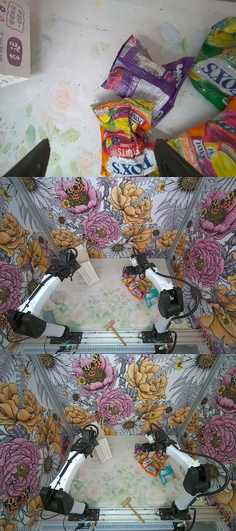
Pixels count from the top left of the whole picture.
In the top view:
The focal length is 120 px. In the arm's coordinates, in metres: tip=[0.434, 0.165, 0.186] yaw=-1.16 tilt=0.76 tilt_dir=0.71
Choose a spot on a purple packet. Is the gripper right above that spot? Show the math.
Purple packet: pixel (142, 77)
Spot straight below the gripper: (119, 125)
Error right in the picture ≈ 0.047 m
Error up in the picture ≈ 0.083 m
Picture right, in the arm's axes = (cos(yaw), sin(yaw)) = (cos(-1.16), sin(-1.16)) = (0.399, -0.917)
Picture up, in the arm's axes = (-sin(yaw), cos(yaw)) = (0.917, 0.399)
Move = error right · picture right + error up · picture up = 0.047 · (0.399, -0.917) + 0.083 · (0.917, 0.399) = (0.095, -0.010) m
Target = tip + move = (0.434, 0.165) + (0.095, -0.010) = (0.529, 0.155) m
Distance to move = √(0.095² + (-0.010)²) = 0.096 m
Lined up (within 0.02 m)? 0.096 ≥ 0.02, so no
